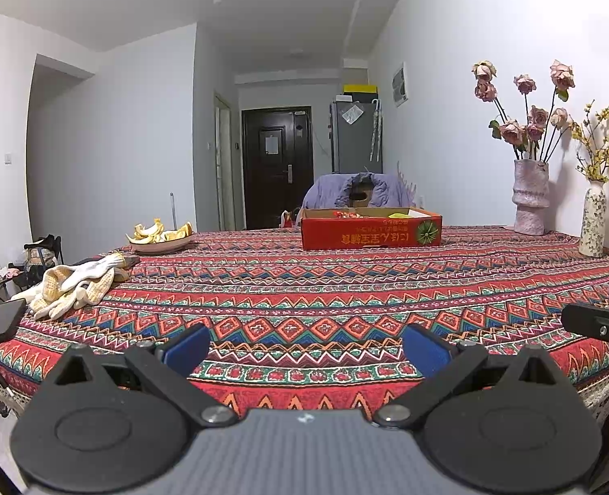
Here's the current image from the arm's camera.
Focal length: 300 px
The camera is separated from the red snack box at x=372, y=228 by 0.653 m.
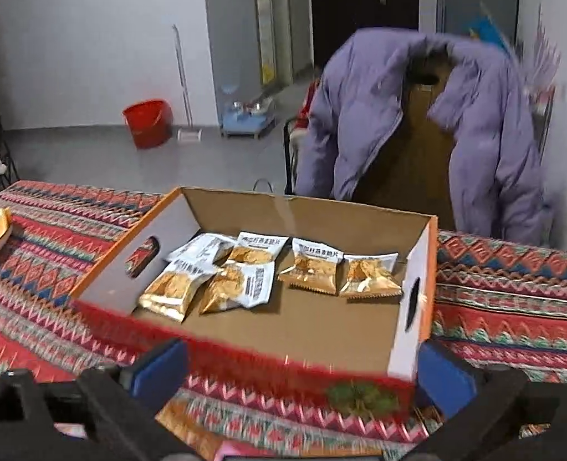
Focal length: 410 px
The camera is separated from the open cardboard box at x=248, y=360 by 0.306 m.
